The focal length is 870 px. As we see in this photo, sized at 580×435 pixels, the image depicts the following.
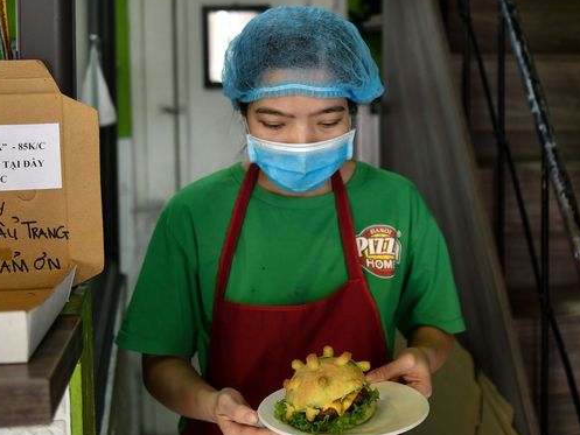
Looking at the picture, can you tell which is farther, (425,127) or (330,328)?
(425,127)

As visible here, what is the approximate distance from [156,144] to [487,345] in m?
2.59

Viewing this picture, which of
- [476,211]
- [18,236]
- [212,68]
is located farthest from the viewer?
[212,68]

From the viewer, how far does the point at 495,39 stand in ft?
11.8

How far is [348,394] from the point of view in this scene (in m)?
1.38

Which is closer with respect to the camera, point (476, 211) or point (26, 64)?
point (26, 64)

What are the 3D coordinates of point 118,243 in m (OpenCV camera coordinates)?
(-0.87, 0.13, 4.39)

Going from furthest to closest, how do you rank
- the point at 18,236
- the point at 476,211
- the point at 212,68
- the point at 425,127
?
the point at 212,68, the point at 425,127, the point at 476,211, the point at 18,236

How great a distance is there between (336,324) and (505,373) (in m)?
1.08

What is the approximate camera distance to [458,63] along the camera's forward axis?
10.8 ft

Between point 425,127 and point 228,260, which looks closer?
point 228,260

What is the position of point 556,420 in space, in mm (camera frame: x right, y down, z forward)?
(817, 624, 2665)

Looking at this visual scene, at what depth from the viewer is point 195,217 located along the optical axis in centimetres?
164

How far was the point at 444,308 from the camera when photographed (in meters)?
1.72

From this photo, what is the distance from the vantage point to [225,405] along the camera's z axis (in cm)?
136

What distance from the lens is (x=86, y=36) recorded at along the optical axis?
2817 millimetres

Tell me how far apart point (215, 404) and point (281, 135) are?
0.51m

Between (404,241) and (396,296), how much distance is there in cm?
11

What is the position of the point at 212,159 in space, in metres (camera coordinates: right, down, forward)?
(-0.43, -0.32, 4.80)

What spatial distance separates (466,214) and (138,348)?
1.55 m

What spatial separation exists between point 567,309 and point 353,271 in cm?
137

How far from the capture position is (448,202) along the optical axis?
299 centimetres

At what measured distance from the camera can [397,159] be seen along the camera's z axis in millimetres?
3666
